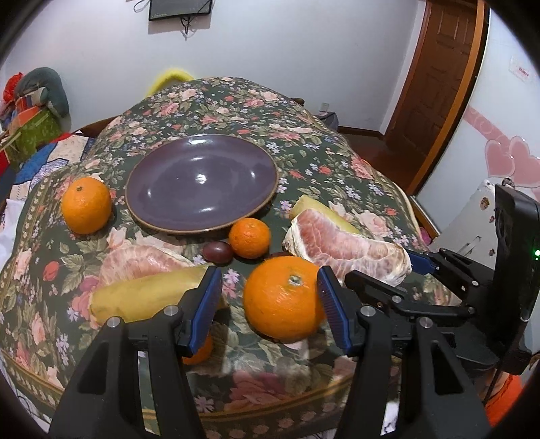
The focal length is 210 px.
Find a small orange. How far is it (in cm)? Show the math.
Location: (250, 233)
Opposite edges: (229, 233), (269, 243)
Span in pixels = √((269 - 229)² + (243 - 233)²) = 41 px
True span ≈ 3.6 cm
Depth = focal length × true span / span in pixels = 210 × 3.6 / 41 = 18.4 cm
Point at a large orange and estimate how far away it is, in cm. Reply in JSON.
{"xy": [282, 302], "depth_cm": 11.9}
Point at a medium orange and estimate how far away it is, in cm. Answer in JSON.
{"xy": [203, 354], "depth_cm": 10.6}
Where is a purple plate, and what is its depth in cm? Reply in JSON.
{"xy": [195, 183], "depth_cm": 24.5}
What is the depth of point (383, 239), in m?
0.242
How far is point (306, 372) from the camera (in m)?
0.115
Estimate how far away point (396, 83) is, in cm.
154.4
